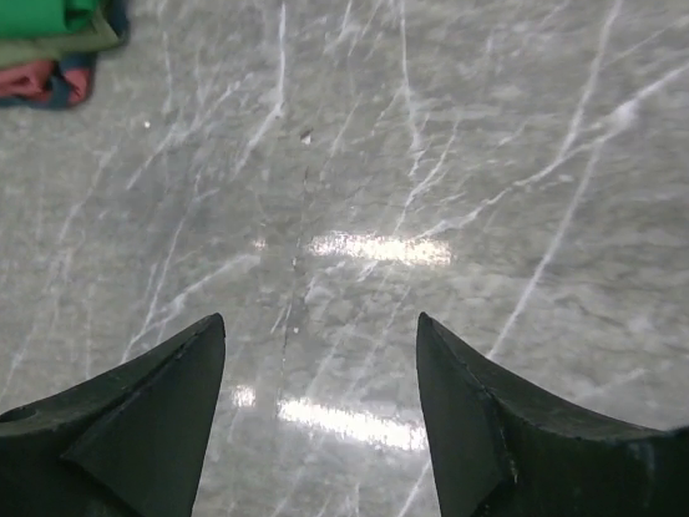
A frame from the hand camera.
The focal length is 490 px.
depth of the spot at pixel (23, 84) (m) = 0.51
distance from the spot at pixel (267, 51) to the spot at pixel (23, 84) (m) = 0.28
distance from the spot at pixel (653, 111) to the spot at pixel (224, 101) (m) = 0.34
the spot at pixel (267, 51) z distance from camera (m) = 0.43
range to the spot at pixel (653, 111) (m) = 0.32
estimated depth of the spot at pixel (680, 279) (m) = 0.31
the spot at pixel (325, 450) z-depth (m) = 0.38
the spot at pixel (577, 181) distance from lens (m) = 0.34
